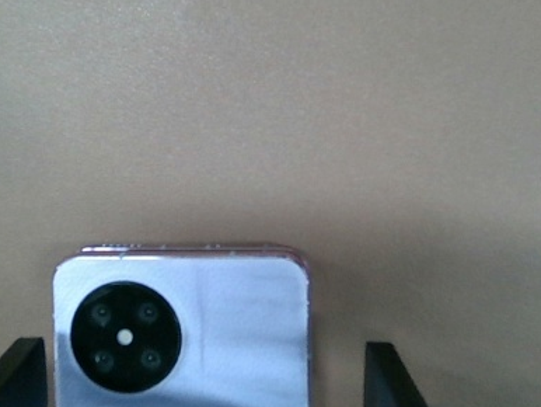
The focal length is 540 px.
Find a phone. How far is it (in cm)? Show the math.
Location: (184, 358)
Opposite edges: (55, 368), (309, 368)
Size in the image = 309 - 55 = 254 px
Actual size ~ 7.4 cm
Depth = focal length * actual size / size in the image = 540 * 7.4 / 254 = 15.7 cm
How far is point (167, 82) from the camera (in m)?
0.169
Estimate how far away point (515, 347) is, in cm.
16.5
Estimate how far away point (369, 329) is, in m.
0.168
